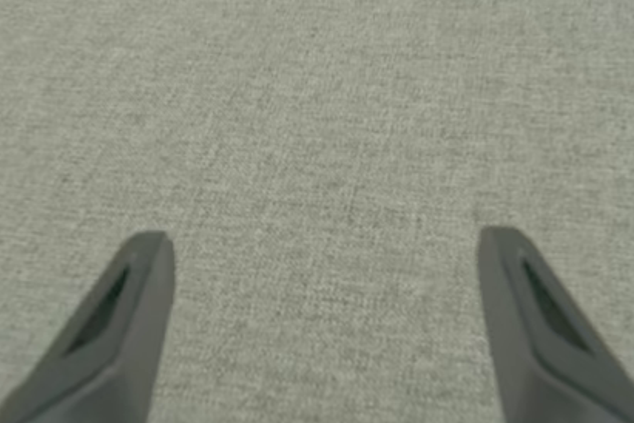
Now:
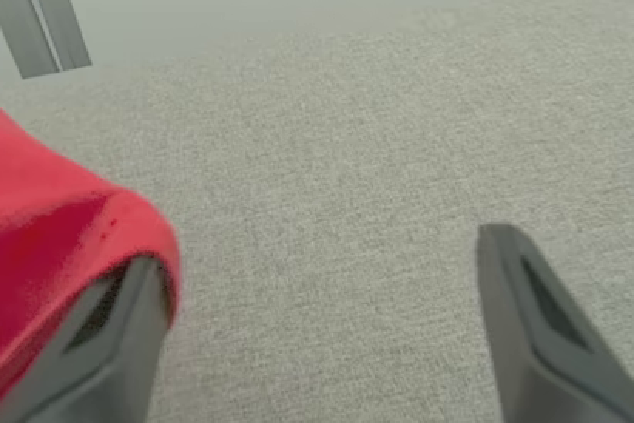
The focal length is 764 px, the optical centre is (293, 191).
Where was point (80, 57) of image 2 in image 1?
out of view
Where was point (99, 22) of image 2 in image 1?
out of view
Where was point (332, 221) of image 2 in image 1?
out of view
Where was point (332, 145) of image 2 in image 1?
out of view
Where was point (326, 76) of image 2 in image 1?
out of view
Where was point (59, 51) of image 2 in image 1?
out of view
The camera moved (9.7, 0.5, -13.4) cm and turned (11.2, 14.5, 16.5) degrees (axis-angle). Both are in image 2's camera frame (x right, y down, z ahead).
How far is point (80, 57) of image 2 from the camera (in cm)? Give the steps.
In image 1: out of view, so can't triangulate
Depth by eye ≈ 80.4 cm
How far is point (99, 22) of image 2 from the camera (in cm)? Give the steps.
In image 1: out of view, so can't triangulate
Depth by eye ≈ 78.7 cm
